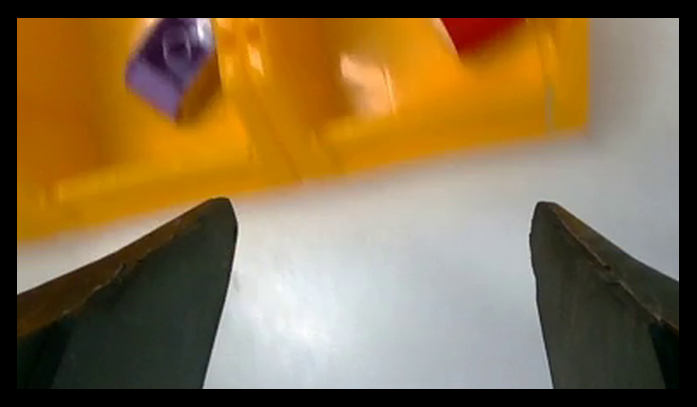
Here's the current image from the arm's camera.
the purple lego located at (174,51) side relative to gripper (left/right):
Left
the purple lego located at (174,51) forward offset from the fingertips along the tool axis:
13.8 centimetres
